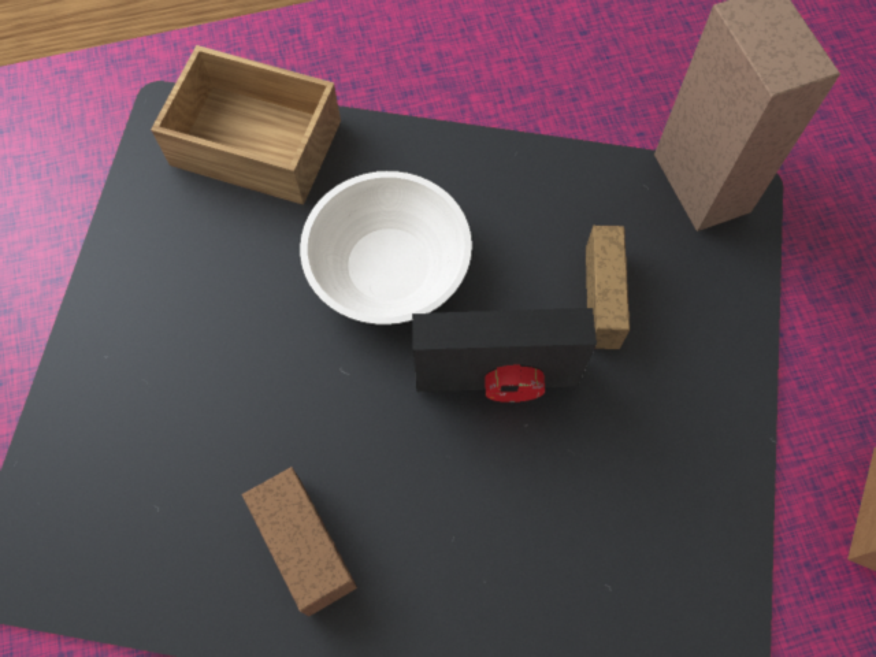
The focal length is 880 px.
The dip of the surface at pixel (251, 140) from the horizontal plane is 0°.
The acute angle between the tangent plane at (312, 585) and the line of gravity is 90°.
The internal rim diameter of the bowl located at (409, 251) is 10.4 cm.
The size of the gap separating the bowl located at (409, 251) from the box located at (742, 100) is 15.6 cm.
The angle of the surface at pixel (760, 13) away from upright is 90°.
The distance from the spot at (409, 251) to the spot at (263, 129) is 14.9 cm.
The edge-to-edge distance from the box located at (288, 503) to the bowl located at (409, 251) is 10.3 cm.
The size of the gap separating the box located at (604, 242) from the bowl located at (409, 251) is 8.1 cm.
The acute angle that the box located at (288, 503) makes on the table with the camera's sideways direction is 60°.
